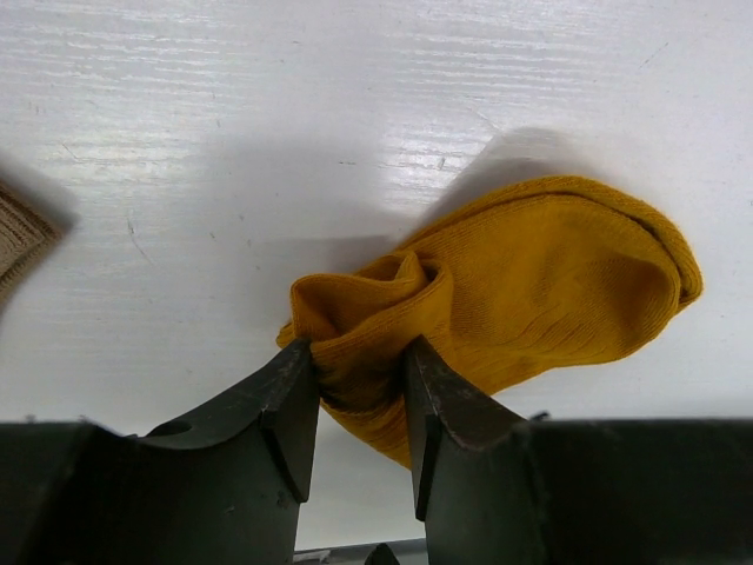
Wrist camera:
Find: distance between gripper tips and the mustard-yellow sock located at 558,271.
Around 2.6 in to the mustard-yellow sock located at 558,271.

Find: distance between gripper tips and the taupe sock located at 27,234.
Around 3.7 in to the taupe sock located at 27,234.

